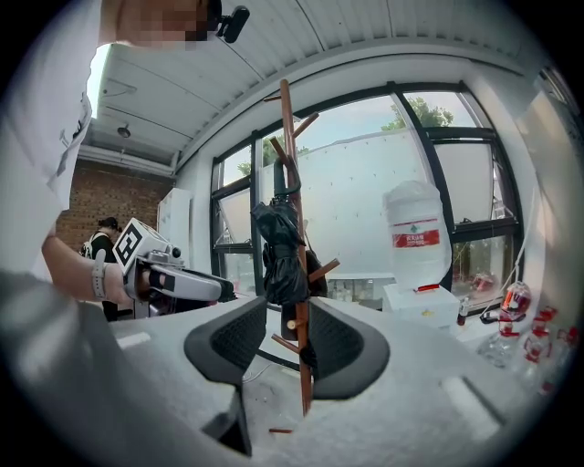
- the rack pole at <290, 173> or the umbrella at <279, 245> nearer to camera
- The umbrella is closer.
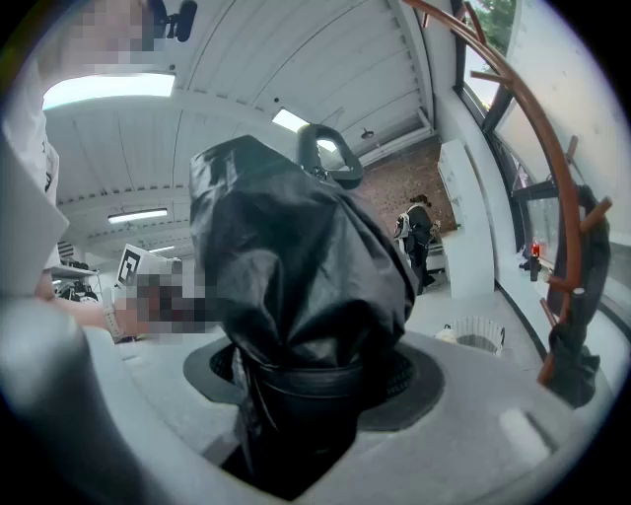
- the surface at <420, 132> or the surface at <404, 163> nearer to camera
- The surface at <420, 132> is closer.
